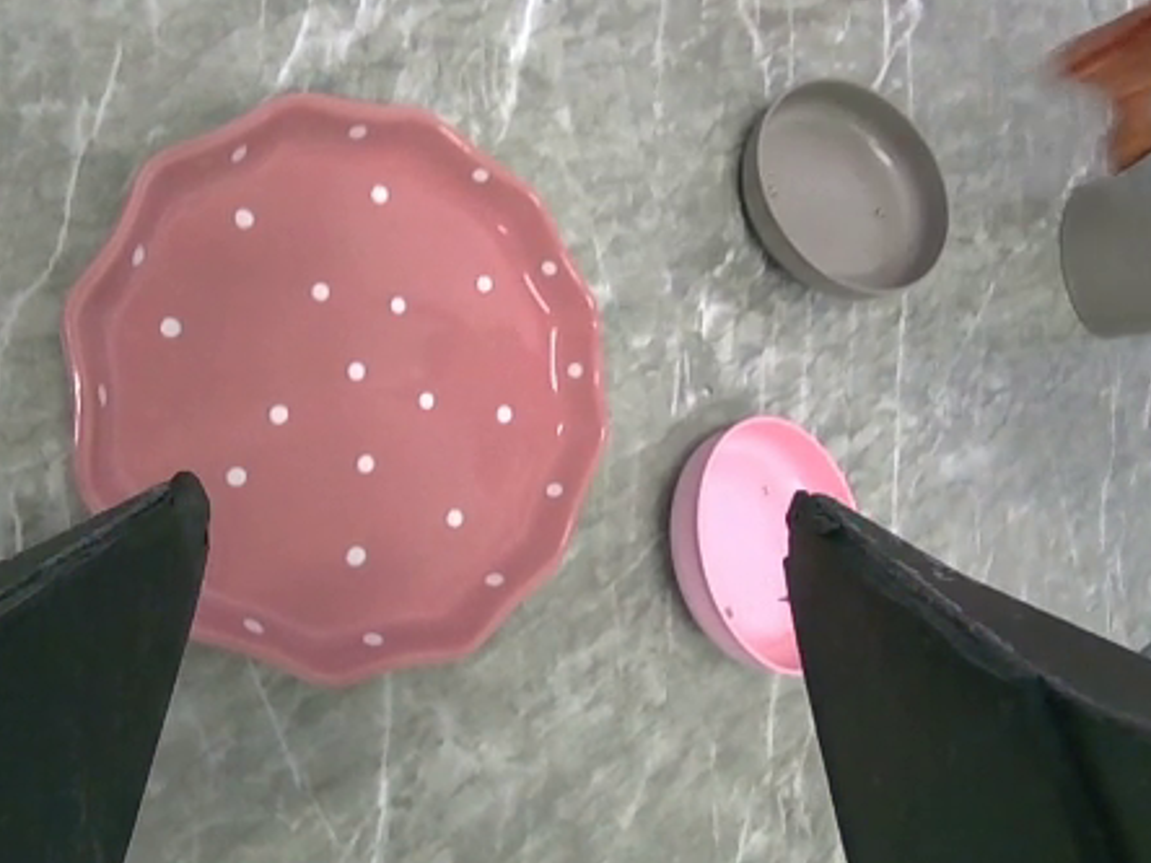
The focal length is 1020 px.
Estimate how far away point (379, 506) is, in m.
0.36
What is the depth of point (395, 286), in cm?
36.5
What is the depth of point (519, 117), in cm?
41.3
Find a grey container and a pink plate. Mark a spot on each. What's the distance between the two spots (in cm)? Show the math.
Grey container: pixel (838, 177), depth ≈ 51.1 cm
Pink plate: pixel (333, 317), depth ≈ 35.1 cm
Offset in the image plane ≈ 23.8 cm
Depth offset = 51.1 - 35.1 = 16.0 cm
Straight-line distance = √(offset in the image plane² + depth offset²) = √(23.8² + 16.0²) = 28.7 cm
